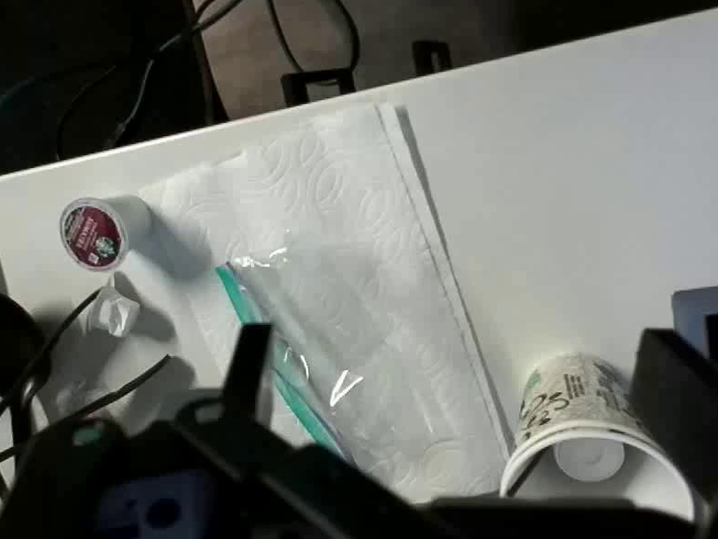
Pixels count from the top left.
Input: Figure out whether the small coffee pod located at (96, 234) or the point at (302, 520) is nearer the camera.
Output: The point at (302, 520).
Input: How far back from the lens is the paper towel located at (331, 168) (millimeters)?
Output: 428 mm.
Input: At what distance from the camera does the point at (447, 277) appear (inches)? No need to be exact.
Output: 17 in.
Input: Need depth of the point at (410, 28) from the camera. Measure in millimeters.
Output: 1207 mm.
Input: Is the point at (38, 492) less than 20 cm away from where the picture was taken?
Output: Yep.
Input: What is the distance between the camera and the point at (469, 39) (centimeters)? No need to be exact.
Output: 120 cm.
